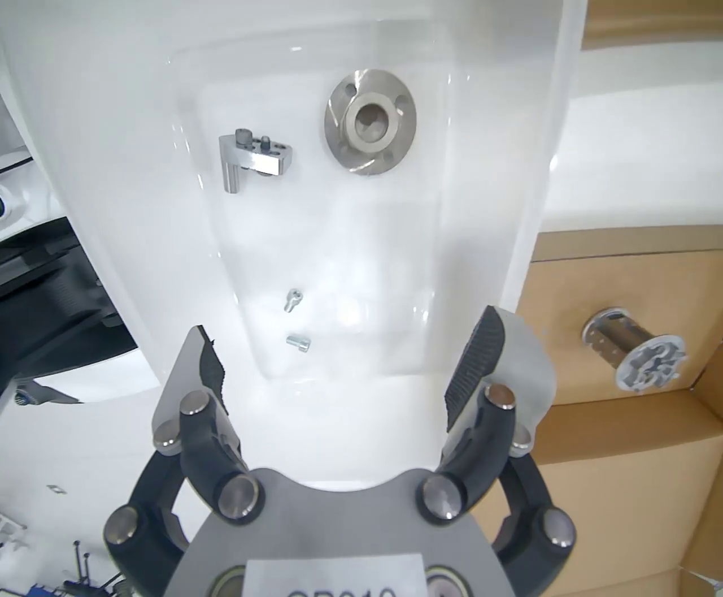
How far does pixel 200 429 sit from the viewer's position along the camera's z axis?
73 mm

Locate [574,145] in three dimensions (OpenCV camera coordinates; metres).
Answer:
(0.160, -0.108, 0.184)

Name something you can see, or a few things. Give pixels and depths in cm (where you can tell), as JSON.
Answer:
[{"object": "clear bin", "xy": [543, 141]}, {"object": "flange", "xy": [371, 122], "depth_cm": 16.5}]

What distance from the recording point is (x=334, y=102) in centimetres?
16.6

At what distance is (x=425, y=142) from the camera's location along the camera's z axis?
0.180m

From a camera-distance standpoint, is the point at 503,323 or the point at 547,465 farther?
the point at 547,465

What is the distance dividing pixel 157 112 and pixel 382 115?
14.6cm

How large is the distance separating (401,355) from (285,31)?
0.879ft

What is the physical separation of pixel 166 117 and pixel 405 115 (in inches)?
6.15

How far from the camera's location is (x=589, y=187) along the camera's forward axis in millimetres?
195

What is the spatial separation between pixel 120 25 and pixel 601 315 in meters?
0.397

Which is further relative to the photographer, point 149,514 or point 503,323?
point 503,323

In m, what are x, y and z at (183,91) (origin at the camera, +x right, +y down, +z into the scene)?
(-0.109, -0.130, 0.165)

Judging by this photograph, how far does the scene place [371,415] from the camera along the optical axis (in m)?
0.312

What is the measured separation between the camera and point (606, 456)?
0.247 m

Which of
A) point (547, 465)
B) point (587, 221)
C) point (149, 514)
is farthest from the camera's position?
point (547, 465)

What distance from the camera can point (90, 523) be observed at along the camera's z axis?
207.7 centimetres

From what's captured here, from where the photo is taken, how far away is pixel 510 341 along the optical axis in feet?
0.290
